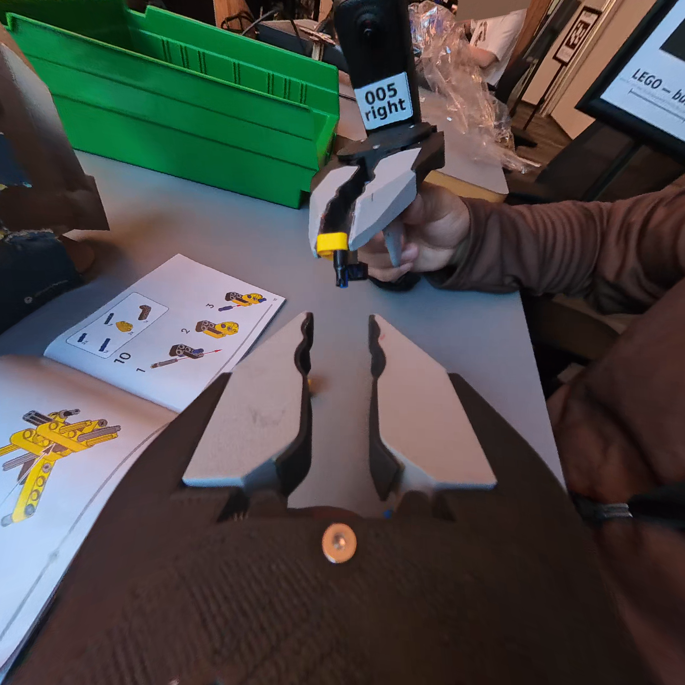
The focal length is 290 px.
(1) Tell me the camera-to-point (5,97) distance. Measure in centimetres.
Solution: 15.0 cm.
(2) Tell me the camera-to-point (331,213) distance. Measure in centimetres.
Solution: 16.3 cm.
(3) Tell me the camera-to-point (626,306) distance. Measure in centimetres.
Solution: 32.8 cm.
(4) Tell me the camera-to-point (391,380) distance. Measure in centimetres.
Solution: 9.1 cm.
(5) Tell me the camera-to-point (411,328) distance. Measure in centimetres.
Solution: 26.3 cm.
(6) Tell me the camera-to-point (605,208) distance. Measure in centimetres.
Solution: 32.1 cm.
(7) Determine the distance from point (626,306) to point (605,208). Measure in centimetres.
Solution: 11.3 cm.
